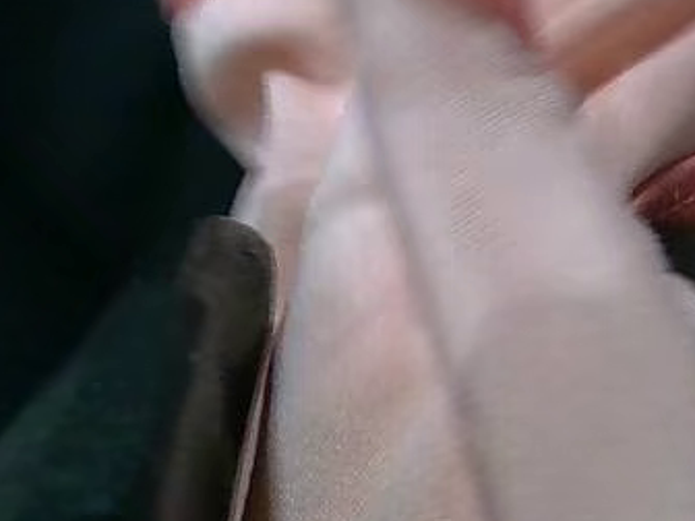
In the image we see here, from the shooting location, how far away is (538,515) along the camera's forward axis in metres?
0.067

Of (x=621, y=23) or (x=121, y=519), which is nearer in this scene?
(x=121, y=519)

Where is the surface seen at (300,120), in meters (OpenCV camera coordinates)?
(-0.006, -0.018, 0.107)

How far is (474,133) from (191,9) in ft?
0.203

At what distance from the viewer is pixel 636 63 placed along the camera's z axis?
0.305 feet

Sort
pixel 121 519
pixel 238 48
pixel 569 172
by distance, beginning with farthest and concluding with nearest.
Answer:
pixel 238 48 > pixel 569 172 > pixel 121 519

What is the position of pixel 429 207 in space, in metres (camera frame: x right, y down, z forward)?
(0.008, -0.005, 0.083)

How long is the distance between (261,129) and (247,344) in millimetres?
44

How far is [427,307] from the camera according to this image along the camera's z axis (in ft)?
0.264

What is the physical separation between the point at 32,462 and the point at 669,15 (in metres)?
0.078

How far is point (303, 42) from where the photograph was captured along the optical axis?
0.356 ft

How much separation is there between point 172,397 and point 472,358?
0.085 ft

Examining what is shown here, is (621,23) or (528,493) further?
(621,23)

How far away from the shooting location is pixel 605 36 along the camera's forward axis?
9.2 cm

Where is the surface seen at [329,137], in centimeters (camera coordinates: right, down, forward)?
(-0.2, -1.5, 10.2)

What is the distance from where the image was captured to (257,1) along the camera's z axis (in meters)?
0.115

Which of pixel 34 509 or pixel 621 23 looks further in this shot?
pixel 621 23

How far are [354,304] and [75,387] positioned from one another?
2.8cm

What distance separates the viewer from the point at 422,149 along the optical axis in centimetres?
8.5

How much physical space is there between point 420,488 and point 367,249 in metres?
0.025

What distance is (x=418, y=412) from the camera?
7.7 centimetres

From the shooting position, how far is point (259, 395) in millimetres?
88

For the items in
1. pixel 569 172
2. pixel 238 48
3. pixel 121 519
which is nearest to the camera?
pixel 121 519
